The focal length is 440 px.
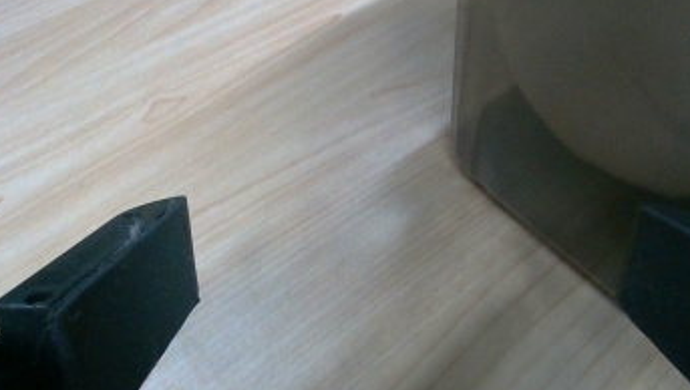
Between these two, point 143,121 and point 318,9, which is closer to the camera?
point 143,121

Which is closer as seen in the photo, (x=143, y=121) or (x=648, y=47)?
(x=648, y=47)

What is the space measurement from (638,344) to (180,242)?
142 millimetres

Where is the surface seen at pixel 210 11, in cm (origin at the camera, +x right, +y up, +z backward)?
(-7.4, 10.1, -24.5)

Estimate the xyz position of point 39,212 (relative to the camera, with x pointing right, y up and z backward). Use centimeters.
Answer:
(-12.2, -0.7, -17.9)

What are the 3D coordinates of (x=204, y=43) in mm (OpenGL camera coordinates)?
(-73, 79, -230)

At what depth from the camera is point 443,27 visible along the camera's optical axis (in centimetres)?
22.6

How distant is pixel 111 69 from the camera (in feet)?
0.733

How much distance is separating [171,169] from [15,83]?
10.6cm

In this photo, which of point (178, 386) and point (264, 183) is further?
point (264, 183)

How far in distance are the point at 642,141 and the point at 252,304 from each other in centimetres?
12.5

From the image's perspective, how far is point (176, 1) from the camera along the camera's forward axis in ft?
0.826

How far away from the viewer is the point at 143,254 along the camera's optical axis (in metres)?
0.078

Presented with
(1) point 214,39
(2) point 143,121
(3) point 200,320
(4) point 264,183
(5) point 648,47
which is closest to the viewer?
(5) point 648,47

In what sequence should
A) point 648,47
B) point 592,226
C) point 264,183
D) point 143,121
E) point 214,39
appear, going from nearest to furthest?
point 648,47
point 592,226
point 264,183
point 143,121
point 214,39

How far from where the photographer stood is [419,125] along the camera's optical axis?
0.626 ft

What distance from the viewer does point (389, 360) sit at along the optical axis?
0.139m

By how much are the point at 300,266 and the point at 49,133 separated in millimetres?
136

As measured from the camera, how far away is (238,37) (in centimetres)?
23.1

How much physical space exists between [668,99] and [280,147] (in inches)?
5.43

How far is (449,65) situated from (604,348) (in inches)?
5.48

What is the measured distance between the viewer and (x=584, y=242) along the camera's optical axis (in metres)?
0.141

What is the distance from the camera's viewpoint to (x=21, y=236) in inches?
6.84
